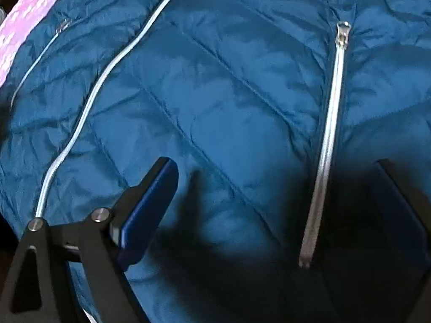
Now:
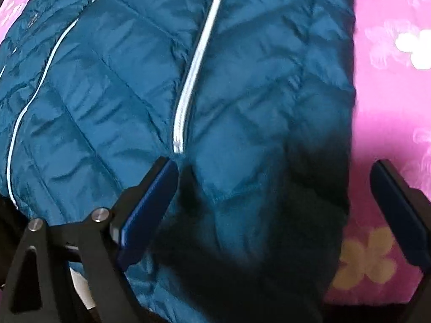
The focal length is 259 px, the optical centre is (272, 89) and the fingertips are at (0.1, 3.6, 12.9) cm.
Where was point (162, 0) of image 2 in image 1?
[265, 59]
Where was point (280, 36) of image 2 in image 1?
[423, 143]
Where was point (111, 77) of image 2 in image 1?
[198, 159]
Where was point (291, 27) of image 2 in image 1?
out of view
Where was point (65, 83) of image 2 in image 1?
[123, 149]
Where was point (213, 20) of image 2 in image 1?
[338, 103]
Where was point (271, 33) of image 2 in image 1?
[414, 137]
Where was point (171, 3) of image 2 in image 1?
[280, 67]
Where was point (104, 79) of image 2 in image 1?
[187, 161]
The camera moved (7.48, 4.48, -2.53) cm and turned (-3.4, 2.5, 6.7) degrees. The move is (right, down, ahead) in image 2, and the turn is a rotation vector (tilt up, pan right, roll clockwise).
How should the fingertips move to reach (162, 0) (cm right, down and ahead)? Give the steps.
In image 1: (265, 59)
Lens distortion: too large to triangulate
Estimated depth ≈ 18.7 cm
Right of the camera ≈ -8.9 cm
Down from the camera ≈ -7.2 cm
Offset = (right, down, depth) - fingertips = (-8.9, -7.2, 18.7) - (0.1, 3.6, 12.9) = (-9.0, -10.8, 5.8) cm
Between the fingers? no
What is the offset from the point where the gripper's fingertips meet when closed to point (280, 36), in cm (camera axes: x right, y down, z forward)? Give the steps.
In image 1: (423, 143)
Lens distortion: too large to triangulate
Estimated depth ≈ 15.1 cm
Right of the camera = (x - centre x) * depth / focal length = (280 - 272) * 15.1 / 259 = 0.5 cm
Down from the camera = (y - centre y) * depth / focal length = (36 - 89) * 15.1 / 259 = -3.1 cm
Offset = (right, down, depth) - fingertips = (0.5, -3.1, 15.1) - (0.1, 3.6, 12.9) = (0.4, -6.7, 2.2) cm
Between the fingers? no
